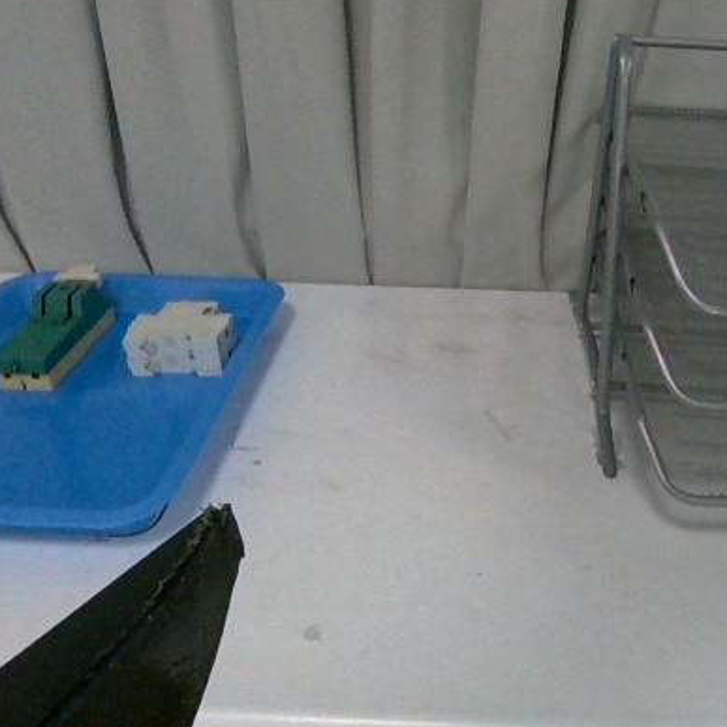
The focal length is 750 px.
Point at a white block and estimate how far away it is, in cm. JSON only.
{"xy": [175, 344], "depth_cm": 60.5}
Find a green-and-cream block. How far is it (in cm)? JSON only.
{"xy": [51, 335], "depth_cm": 61.2}
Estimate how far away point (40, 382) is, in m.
0.582
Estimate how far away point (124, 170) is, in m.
0.697
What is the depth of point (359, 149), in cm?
67.7
